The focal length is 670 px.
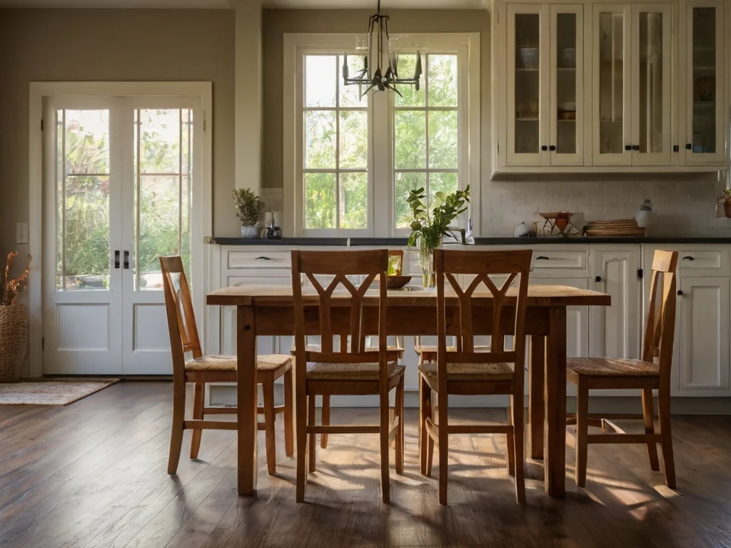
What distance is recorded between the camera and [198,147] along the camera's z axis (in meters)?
5.15

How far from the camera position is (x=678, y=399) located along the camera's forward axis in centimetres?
417

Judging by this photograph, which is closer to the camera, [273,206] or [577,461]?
[577,461]

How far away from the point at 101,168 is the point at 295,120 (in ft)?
5.23

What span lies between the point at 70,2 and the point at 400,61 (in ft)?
8.33

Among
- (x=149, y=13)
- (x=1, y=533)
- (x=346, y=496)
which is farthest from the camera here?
(x=149, y=13)

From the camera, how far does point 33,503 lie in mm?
2480

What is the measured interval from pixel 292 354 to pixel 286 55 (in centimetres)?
268

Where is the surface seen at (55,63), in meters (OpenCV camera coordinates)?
(-2.39, -1.62, 5.18)

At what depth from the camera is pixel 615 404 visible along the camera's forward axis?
4.19 meters

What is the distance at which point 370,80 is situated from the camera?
2.99 meters

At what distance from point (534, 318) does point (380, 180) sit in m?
2.53

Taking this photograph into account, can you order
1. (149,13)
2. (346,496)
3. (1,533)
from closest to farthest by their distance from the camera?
(1,533) → (346,496) → (149,13)

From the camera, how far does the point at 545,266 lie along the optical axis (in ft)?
13.8

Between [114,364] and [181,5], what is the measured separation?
2.79 m

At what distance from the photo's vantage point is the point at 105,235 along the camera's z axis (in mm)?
5217

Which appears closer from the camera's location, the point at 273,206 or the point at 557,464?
the point at 557,464

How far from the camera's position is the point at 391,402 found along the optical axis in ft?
14.1

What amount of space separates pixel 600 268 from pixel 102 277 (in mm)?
3653

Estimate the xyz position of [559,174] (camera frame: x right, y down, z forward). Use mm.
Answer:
(1379, -708, 4777)

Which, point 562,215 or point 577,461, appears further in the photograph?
point 562,215

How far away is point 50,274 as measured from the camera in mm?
5203

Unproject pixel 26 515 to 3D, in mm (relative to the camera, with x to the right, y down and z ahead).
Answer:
(-1187, 847, 2357)
